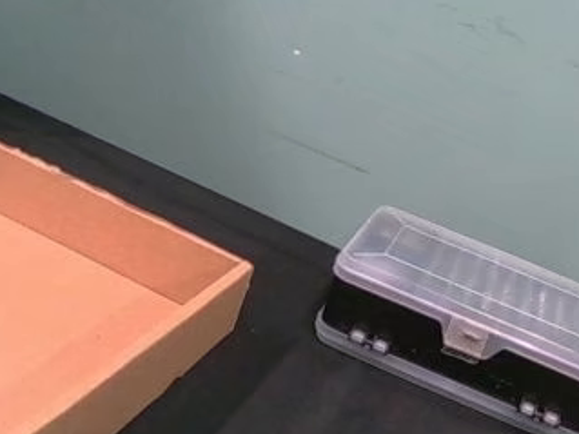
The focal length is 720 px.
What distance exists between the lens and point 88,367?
315 mm

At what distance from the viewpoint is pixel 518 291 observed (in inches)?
14.94

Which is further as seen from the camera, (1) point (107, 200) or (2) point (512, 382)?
(1) point (107, 200)

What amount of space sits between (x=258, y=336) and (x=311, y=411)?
2.18 inches

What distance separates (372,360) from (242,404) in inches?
3.12

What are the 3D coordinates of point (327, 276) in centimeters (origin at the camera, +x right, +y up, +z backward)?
(2.4, -3.7, -44.0)

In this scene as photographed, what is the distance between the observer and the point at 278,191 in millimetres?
800

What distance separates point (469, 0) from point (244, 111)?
267mm

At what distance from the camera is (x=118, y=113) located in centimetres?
86.2

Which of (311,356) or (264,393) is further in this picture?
(311,356)

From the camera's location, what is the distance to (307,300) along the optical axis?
41.1 cm

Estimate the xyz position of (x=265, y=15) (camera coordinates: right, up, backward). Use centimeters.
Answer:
(-2.2, 20.4, -74.1)

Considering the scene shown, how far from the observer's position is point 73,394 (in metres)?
0.245

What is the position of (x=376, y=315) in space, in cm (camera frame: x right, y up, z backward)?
(4.4, -5.0, -35.8)

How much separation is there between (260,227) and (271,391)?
155 millimetres

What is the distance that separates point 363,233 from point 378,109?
34.9cm

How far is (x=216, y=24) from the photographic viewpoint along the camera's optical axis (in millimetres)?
769

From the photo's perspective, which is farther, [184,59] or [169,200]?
[184,59]

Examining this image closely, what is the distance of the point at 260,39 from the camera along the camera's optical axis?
75.2cm

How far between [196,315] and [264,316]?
0.081 metres

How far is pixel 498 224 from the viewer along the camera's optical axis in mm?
699

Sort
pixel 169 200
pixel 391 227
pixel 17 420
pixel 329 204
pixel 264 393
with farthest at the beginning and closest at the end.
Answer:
pixel 329 204 > pixel 169 200 > pixel 391 227 > pixel 264 393 > pixel 17 420

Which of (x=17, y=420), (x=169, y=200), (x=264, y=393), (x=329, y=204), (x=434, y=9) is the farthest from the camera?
(x=329, y=204)
